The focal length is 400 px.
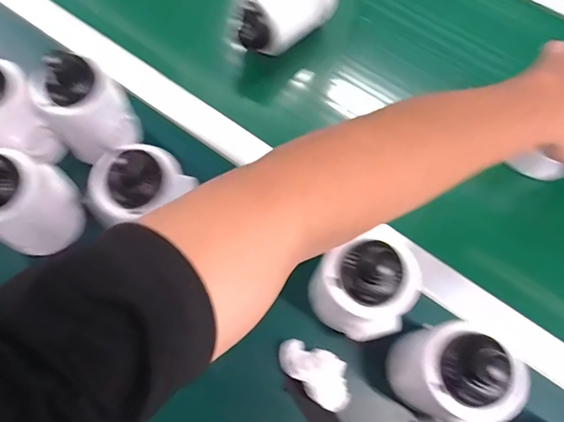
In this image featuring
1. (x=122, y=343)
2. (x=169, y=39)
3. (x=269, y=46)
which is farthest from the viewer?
(x=169, y=39)

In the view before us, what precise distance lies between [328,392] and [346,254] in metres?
0.129

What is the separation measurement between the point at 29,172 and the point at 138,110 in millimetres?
150

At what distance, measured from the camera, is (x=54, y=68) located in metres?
0.372

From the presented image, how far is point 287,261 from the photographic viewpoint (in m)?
0.185

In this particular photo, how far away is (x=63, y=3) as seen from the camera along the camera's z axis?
1.804 metres

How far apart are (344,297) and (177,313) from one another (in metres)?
0.212

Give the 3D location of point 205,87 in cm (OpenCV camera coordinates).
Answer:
(-24.1, -37.2, 127.0)

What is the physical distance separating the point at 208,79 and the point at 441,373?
1146 millimetres

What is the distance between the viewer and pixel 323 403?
1.131 ft

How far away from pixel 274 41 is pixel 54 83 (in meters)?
0.257

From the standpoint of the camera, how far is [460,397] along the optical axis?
0.290 m

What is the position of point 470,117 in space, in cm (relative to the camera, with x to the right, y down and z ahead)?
(10.1, -4.9, 23.1)

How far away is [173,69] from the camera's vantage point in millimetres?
1225

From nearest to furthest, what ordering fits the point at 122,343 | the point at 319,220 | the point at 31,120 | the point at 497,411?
the point at 122,343 → the point at 319,220 → the point at 497,411 → the point at 31,120

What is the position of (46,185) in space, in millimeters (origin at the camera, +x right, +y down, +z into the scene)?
(-221, -22, 365)

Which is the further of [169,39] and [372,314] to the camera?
[169,39]

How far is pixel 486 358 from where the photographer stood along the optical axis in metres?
0.281

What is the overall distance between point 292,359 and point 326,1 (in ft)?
1.384

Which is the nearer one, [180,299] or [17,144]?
[180,299]

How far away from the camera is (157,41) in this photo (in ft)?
3.875

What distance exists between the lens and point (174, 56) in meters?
1.208

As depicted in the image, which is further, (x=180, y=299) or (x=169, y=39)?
(x=169, y=39)
